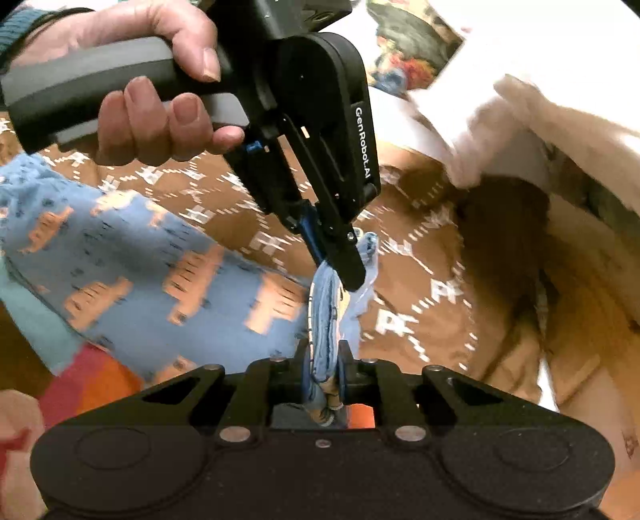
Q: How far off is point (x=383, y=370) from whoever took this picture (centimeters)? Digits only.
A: 9.1
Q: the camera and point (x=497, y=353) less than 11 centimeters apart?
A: no
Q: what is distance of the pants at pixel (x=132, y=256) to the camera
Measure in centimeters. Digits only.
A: 28.0
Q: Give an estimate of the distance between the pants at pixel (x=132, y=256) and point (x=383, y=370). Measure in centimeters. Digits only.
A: 30.3
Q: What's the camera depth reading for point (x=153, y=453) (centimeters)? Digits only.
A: 4.4
